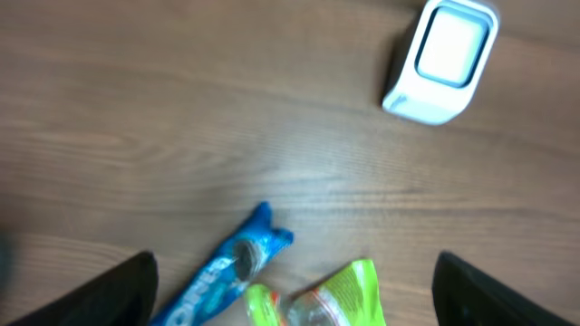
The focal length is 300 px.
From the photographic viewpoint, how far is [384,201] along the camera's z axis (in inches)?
14.84

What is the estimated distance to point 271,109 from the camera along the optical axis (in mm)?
377

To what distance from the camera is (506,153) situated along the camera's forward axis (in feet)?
1.337

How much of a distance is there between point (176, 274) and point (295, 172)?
183 mm

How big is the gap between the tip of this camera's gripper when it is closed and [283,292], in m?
0.278

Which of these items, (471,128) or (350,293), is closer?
(350,293)

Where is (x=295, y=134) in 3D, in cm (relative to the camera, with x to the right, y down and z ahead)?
(0.6, -3.8, 37.6)

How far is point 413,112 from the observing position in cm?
37.9

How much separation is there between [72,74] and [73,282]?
9.58 inches

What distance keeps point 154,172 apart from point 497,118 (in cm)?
46.6

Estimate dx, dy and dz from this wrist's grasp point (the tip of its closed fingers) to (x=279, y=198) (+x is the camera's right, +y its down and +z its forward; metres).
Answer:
(-0.014, 0.009, 0.266)

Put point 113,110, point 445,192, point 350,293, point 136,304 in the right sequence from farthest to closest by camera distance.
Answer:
point 445,192 → point 113,110 → point 350,293 → point 136,304

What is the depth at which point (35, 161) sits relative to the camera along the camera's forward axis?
1.100 ft

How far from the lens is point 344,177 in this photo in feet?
1.231

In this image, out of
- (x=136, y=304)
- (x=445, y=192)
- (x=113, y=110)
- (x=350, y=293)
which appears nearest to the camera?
(x=136, y=304)

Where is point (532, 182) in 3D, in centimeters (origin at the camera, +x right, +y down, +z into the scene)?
(33.6, 2.6, 40.6)

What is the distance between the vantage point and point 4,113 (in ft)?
1.112

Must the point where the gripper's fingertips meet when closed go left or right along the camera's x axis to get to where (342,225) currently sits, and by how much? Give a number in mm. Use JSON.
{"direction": "right", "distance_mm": 64}

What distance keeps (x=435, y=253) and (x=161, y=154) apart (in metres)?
0.364

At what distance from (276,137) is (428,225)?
22.6 cm

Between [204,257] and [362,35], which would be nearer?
[204,257]

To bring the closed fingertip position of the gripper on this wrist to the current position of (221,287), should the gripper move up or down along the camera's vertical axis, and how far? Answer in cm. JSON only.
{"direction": "down", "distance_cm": 9.8}

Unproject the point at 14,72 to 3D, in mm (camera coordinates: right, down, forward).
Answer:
(-330, -109, 347)

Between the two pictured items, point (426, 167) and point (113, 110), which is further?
point (426, 167)

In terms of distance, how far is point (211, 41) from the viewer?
381 millimetres

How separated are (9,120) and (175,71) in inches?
7.70

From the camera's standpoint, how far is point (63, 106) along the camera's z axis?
1.141 ft
